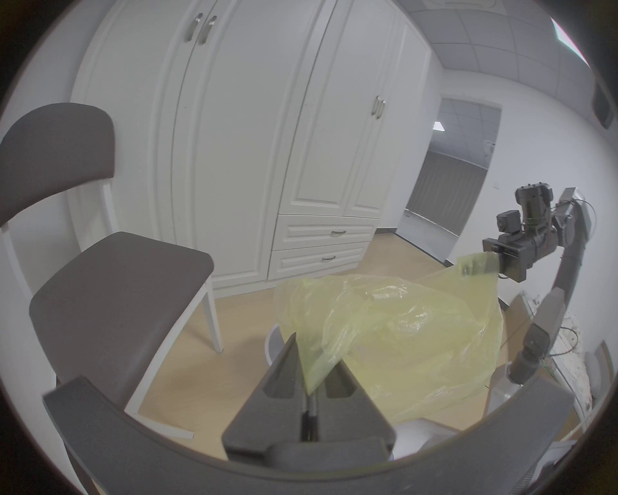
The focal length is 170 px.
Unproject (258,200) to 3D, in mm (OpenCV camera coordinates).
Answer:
(-193, -182, 611)

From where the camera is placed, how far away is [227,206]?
1.831 feet

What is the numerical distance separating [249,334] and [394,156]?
1.245m

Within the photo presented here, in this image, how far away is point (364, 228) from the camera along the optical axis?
1.103 meters

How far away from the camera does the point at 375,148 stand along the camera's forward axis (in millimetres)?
777

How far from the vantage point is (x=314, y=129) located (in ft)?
1.856

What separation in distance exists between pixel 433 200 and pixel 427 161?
1523 mm

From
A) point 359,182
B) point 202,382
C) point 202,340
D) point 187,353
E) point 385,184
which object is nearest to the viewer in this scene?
point 202,382

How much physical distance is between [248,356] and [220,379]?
14.2cm

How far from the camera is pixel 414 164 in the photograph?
2050 millimetres

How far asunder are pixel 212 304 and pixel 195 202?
0.336m

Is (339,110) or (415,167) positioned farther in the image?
(415,167)

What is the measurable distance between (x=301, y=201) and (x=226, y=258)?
0.408 m

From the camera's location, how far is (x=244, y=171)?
1.723 feet

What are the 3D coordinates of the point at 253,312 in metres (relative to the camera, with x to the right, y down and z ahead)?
(-0.267, 0.311, 0.754)

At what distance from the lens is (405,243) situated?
7.720 ft

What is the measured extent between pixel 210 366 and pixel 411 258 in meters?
2.185

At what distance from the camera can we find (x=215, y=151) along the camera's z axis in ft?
1.438

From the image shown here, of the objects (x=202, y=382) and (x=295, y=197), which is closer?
(x=202, y=382)

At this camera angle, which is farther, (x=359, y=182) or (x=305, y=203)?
(x=359, y=182)

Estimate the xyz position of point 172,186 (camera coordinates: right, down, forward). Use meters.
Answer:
(-0.429, -0.194, 0.415)

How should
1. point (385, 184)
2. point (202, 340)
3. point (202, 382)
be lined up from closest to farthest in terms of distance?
point (202, 382)
point (202, 340)
point (385, 184)

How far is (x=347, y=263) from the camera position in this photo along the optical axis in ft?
4.041
